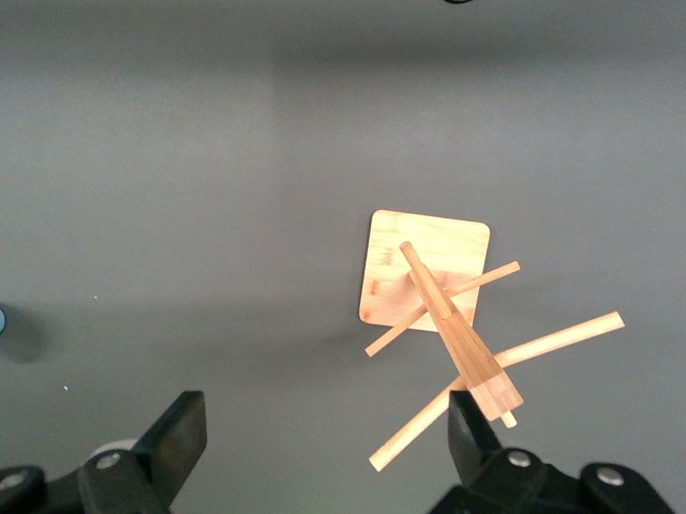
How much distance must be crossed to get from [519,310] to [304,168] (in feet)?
1.180

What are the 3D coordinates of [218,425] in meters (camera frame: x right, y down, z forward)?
(-0.196, 0.257, 0.634)

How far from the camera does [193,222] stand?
0.576 metres

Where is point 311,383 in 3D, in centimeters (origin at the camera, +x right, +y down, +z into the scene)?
(-5.1, 18.6, 61.6)

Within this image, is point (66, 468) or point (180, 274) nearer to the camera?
point (180, 274)

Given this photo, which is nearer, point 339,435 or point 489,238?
point 489,238

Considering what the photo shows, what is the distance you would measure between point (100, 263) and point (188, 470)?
55.1 cm

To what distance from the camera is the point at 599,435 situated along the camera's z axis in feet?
2.034

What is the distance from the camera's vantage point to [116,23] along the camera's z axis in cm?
53.0

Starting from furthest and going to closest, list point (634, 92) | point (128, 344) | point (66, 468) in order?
point (66, 468) → point (128, 344) → point (634, 92)

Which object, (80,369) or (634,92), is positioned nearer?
(634,92)

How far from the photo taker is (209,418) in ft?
2.072

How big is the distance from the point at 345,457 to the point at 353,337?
7.75 inches

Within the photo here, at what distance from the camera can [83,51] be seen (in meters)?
0.538

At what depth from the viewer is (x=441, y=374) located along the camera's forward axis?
1.996 feet

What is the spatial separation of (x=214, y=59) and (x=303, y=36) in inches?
4.70

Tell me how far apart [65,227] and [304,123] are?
36.9 centimetres

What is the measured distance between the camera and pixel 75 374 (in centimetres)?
62.4

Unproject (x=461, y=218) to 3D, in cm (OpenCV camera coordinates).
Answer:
(15.8, -5.4, 56.5)

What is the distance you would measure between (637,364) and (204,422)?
65.9cm

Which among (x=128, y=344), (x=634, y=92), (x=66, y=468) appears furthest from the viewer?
(x=66, y=468)

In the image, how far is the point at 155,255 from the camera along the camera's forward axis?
23.08 inches

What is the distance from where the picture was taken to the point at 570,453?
627 millimetres
